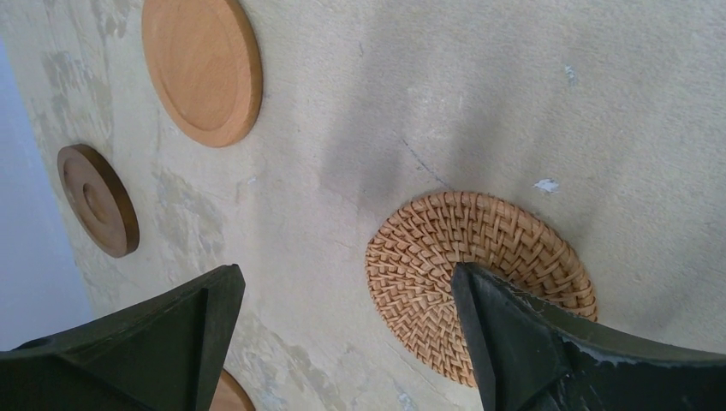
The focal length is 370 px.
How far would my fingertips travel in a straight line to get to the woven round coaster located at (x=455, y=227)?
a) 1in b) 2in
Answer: b
